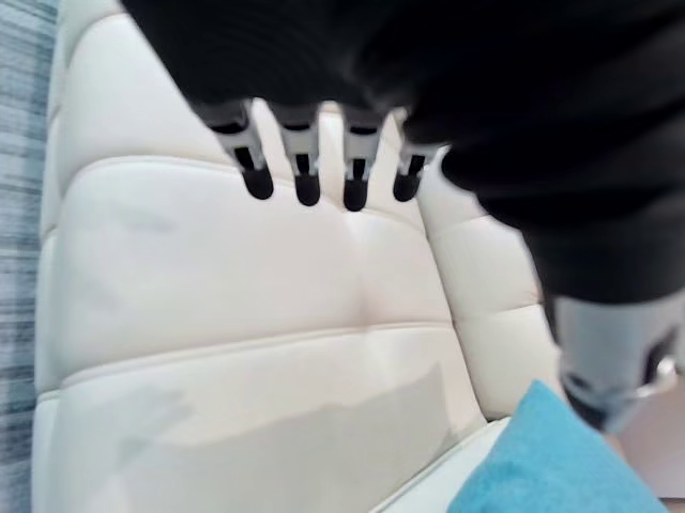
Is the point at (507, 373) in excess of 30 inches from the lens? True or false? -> false
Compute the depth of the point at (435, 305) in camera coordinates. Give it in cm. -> 54.9
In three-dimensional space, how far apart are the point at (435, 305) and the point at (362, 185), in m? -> 0.417
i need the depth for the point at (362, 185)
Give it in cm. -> 17.1
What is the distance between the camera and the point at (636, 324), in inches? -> 3.2
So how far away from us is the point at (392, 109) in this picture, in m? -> 0.070
